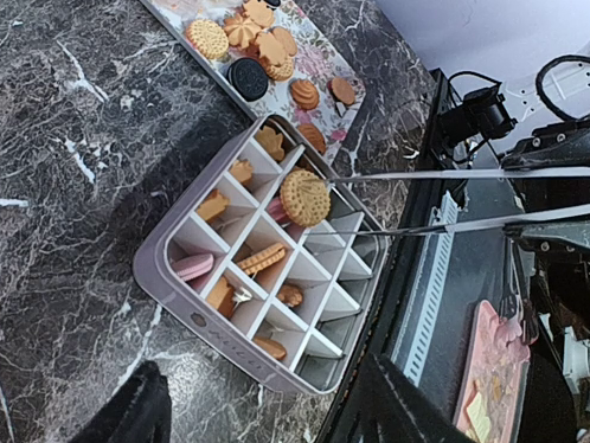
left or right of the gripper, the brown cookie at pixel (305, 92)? Right.
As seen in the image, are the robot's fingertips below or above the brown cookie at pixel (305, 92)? Below.
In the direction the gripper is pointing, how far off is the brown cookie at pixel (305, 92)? 40.0 cm.
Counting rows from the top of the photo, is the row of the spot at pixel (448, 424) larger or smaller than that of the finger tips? Larger.
